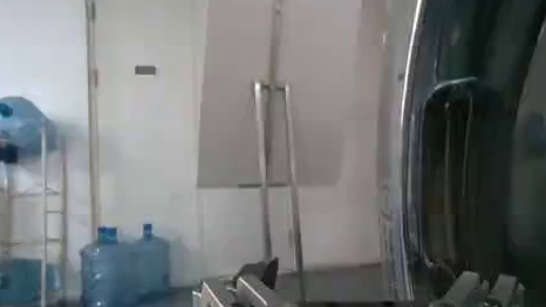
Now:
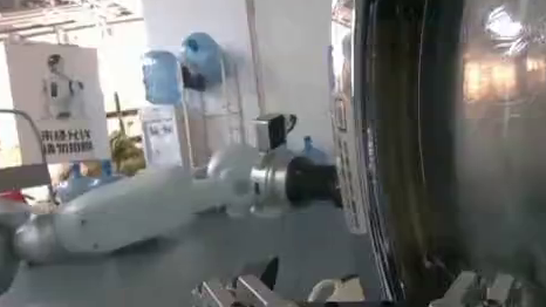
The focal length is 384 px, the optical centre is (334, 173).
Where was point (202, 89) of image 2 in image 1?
[11, 162]
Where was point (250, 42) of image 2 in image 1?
[88, 115]
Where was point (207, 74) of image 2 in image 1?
[21, 145]
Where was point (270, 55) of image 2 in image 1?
[110, 132]
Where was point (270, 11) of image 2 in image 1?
[117, 86]
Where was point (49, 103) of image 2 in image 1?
out of view
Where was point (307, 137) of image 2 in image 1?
[147, 224]
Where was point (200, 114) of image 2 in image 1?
[5, 191]
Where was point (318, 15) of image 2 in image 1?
[177, 98]
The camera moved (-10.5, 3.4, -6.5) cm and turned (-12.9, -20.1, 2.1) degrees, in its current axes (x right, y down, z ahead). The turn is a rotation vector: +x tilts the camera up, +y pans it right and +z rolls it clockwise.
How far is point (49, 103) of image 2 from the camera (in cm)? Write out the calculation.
Same point in image 1: out of view, so can't triangulate
Depth ~ 269.8 cm
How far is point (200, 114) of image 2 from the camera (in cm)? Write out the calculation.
Same point in image 1: (5, 191)
Lens distortion: too large to triangulate
Depth ~ 319.0 cm
